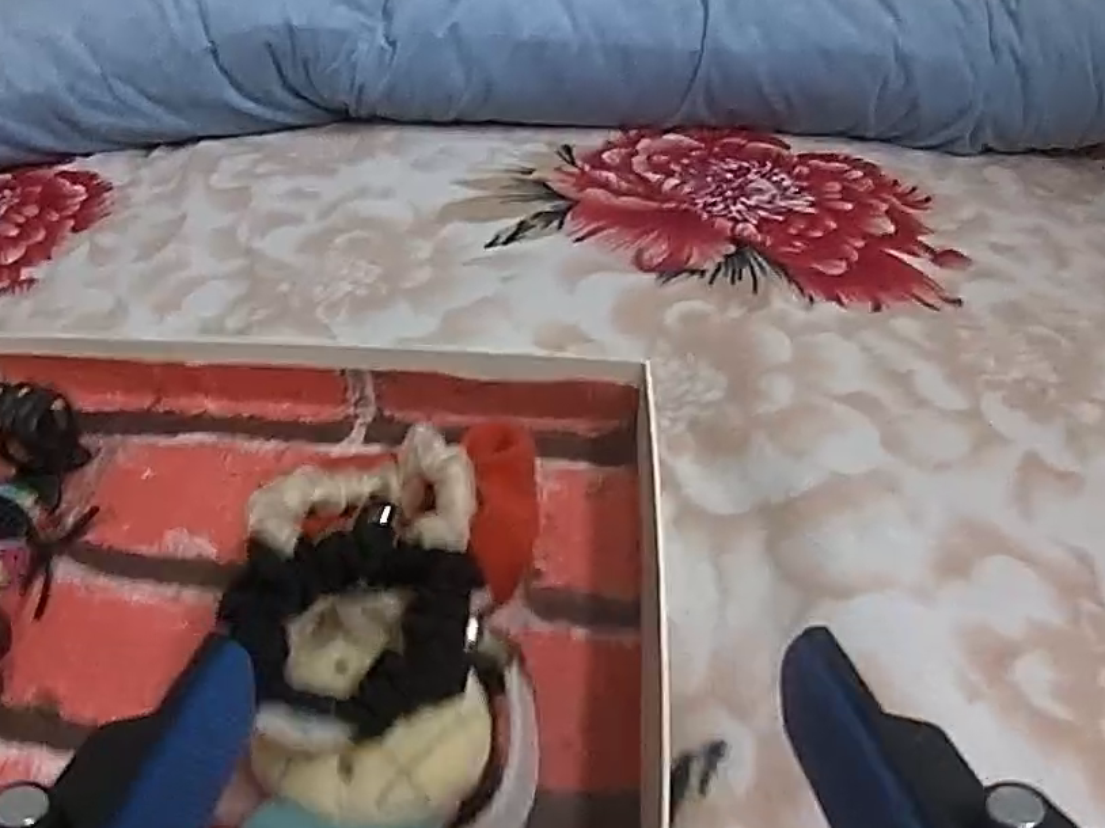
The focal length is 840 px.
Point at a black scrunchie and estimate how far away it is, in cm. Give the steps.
Pixel: (363, 558)
Edges: (231, 585), (470, 668)
Apparent span = √((470 − 231)² + (668 − 585)²) = 253 px
Real span ≈ 6.1 cm
Distance from the camera = focal length × real span / apparent span = 840 × 6.1 / 253 = 20.3 cm
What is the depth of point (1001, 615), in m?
0.256
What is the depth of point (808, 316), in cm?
40.3
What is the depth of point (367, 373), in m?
0.350
